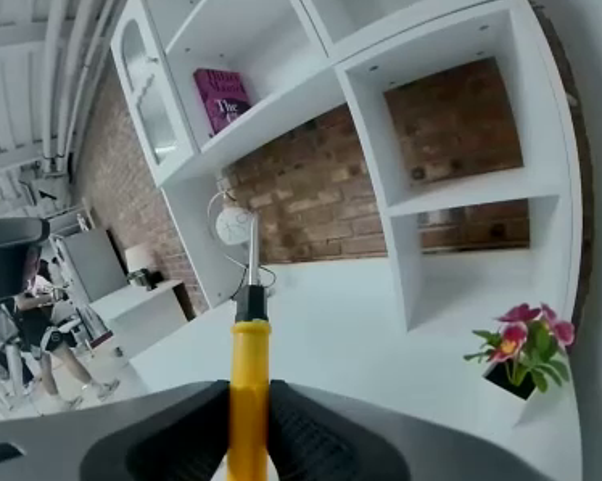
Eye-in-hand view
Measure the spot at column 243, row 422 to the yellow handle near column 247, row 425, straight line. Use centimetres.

0.2

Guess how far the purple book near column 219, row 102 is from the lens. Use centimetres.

65.2

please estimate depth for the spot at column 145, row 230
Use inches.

69.8

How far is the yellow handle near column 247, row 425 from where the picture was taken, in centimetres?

8.8

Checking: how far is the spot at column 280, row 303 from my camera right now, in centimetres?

77.7

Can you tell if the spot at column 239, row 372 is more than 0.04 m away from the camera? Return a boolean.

True

